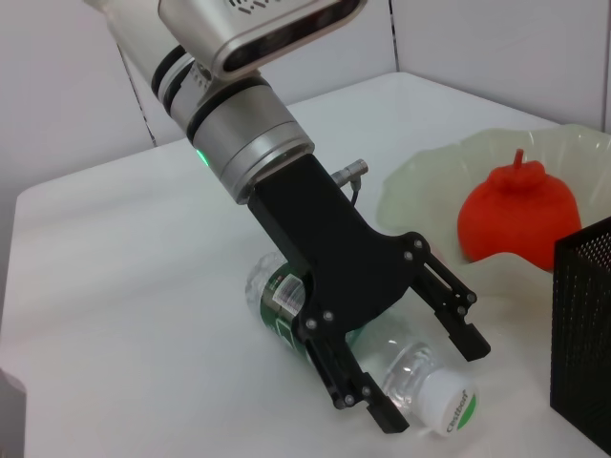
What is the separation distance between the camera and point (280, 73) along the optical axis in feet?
2.870

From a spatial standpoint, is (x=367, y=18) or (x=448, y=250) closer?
(x=448, y=250)

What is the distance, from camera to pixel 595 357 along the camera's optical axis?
0.276 meters

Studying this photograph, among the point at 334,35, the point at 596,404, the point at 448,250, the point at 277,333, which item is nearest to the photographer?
the point at 596,404

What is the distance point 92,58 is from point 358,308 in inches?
25.14

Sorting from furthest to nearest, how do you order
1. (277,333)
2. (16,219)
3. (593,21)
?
(16,219) → (593,21) → (277,333)

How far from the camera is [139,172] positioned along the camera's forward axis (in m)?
0.770

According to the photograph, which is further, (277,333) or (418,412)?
(277,333)

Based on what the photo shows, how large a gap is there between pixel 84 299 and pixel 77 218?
7.21 inches

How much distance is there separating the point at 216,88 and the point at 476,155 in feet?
1.005

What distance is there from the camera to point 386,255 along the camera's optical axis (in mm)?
294

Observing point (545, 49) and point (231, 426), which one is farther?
point (545, 49)

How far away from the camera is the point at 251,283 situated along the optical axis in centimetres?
41.0

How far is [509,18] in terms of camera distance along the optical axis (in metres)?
0.672

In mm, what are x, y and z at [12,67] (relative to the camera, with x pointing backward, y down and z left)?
(-740, -207, 379)

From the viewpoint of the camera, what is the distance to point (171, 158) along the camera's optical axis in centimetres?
79.1

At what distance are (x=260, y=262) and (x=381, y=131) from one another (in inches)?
14.69

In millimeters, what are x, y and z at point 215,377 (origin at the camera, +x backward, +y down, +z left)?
(-404, 102, 67)

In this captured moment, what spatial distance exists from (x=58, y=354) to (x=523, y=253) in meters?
0.364

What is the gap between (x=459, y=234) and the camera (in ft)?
1.536

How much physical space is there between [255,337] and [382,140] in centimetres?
35.9

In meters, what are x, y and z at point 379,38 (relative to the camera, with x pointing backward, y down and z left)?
(-0.907, -0.300, -0.105)

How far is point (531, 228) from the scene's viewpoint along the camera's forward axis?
41.4 cm
